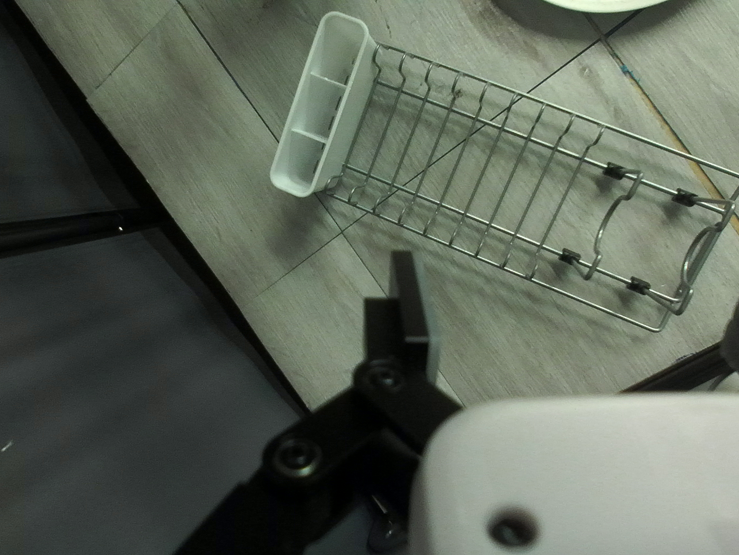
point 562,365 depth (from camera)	57.6 centimetres
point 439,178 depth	56.9 centimetres
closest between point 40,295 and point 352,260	point 40,295
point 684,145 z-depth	51.3 centimetres
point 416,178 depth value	57.5 centimetres
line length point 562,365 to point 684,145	23.7 centimetres
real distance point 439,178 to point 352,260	12.9 centimetres
